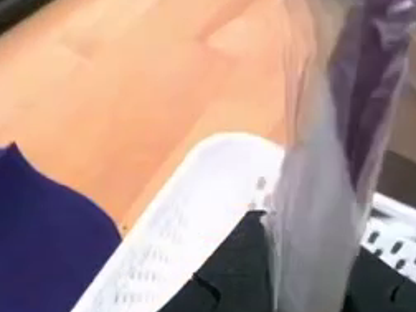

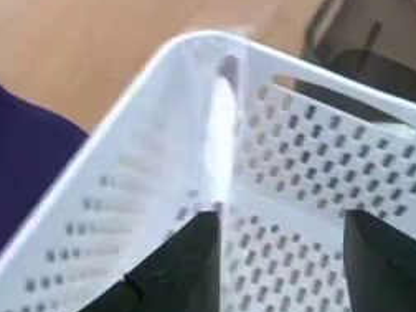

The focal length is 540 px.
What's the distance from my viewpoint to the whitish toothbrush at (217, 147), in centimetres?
about 20.2 cm
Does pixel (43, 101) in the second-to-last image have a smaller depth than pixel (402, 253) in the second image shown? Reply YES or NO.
NO
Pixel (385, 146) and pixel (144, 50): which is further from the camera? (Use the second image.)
pixel (144, 50)
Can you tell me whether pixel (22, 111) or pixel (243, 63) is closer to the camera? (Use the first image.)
pixel (22, 111)
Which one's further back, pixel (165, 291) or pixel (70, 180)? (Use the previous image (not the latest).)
pixel (70, 180)
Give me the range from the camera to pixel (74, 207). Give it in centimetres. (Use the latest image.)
about 17.8 cm
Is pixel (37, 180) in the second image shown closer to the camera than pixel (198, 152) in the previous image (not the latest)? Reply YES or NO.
NO
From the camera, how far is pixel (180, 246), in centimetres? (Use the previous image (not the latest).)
about 24.3 cm
